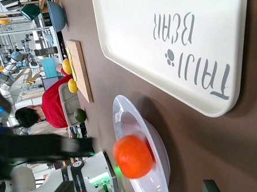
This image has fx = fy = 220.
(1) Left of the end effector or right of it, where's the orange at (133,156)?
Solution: left
